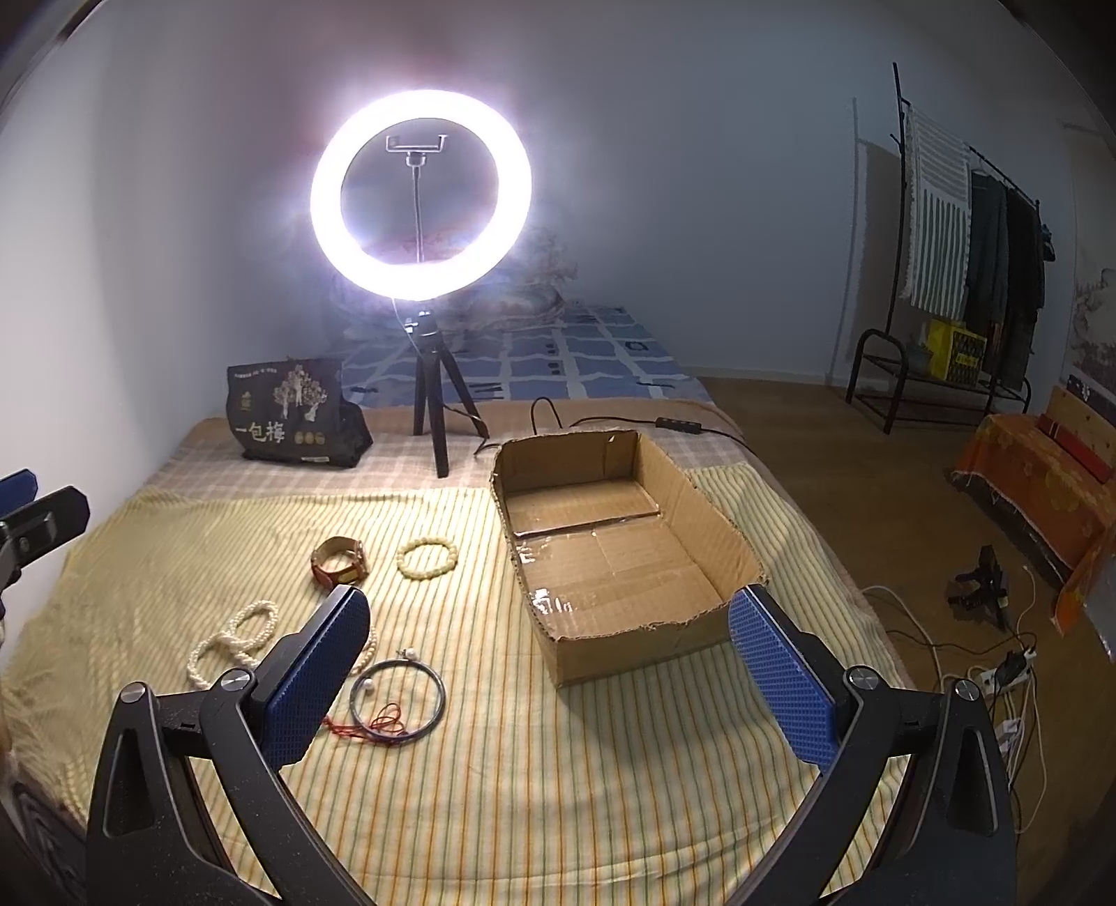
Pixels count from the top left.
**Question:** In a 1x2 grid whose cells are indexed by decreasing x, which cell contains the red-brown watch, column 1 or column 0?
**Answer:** column 1

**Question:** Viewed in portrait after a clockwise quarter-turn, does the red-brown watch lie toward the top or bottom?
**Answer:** top

